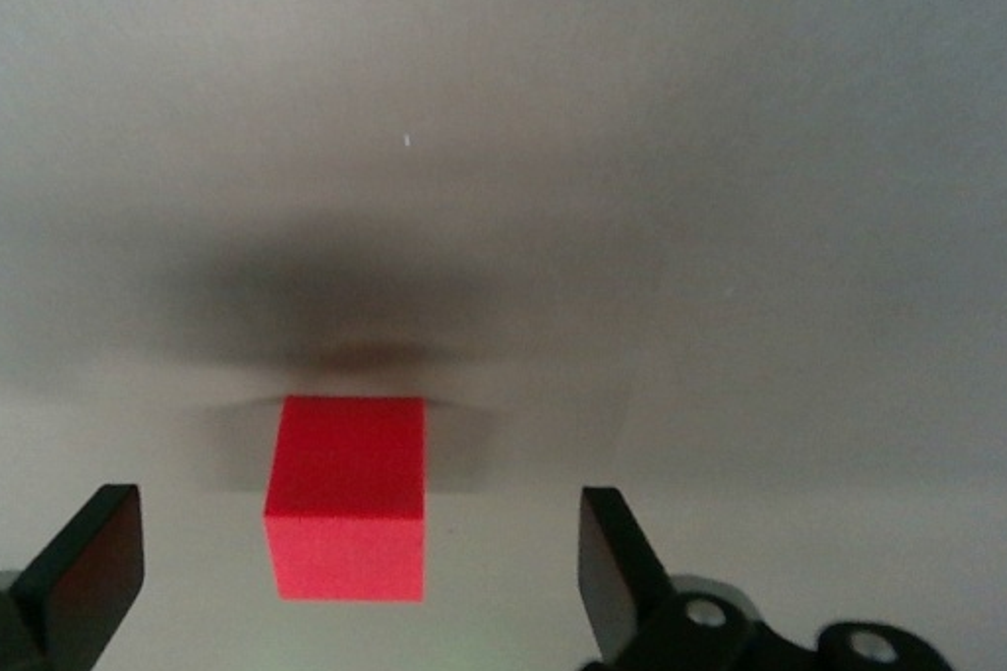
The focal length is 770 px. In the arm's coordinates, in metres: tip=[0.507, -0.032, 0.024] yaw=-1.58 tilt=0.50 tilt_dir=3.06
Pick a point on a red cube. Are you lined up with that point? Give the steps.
Red cube: pixel (345, 510)
Going straight down, the gripper lands at: (366, 486)
Gap right in the picture: about -0.004 m
Gap up in the picture: about -0.003 m
Picture right, in the arm's axes = (cos(yaw), sin(yaw)) = (cos(-1.58), sin(-1.58)) = (-0.009, -1.000)
Picture up, in the arm's axes = (-sin(yaw), cos(yaw)) = (1.000, -0.009)
Move = gap right * picture right + gap up * picture up = -0.004 * (-0.009, -1.000) + (-0.003) * (1.000, -0.009) = (-0.003, 0.004) m
Goal = tip + move = (0.507, -0.032) + (-0.003, 0.004) = (0.504, -0.028) m
Length of the move = sqrt((-0.003)^2 + 0.004^2) = 0.005 m
Lined up (within 0.02 m)? 0.005 < 0.02, so yes
